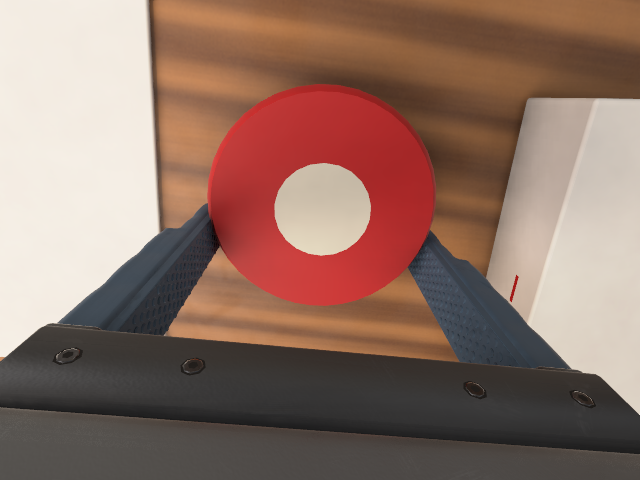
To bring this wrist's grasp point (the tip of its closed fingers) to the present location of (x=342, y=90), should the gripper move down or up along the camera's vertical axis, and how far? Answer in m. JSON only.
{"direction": "up", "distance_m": 0.062}

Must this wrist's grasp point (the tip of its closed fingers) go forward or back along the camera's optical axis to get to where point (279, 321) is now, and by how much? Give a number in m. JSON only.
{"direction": "forward", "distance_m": 0.078}

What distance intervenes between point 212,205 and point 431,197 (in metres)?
0.11

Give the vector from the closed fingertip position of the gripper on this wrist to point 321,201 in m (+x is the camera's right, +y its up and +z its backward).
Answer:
(0.002, 0.015, 0.039)

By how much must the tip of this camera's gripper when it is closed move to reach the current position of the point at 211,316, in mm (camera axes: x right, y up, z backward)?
(-87, -67, -74)

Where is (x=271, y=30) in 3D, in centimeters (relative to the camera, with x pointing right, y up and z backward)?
(-2.9, 12.5, -20.5)

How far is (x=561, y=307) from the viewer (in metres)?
0.21

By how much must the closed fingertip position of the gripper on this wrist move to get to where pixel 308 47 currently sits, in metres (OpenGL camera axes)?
(-0.005, 0.113, -0.001)

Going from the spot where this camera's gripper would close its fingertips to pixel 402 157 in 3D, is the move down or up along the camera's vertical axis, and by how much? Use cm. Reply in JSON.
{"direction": "up", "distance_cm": 3.5}

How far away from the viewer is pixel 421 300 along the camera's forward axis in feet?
0.92

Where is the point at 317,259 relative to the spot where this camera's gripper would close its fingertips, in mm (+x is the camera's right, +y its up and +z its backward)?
(0, -14, 27)

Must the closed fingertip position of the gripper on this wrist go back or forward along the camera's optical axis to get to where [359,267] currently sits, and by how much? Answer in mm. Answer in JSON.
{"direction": "back", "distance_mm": 25}

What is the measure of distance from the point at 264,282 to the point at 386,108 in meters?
0.11

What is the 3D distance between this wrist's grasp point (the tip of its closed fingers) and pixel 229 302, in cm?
11.4

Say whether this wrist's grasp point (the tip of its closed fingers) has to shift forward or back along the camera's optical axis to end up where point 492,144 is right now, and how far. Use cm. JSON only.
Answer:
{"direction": "forward", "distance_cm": 2.5}

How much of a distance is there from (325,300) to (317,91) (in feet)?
0.35

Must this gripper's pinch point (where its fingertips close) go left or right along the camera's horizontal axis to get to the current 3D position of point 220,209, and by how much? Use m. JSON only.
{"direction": "left", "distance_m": 0.047}

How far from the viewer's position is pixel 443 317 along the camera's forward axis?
0.497 feet

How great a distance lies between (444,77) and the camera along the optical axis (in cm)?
21.7

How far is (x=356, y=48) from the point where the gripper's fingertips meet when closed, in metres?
0.12
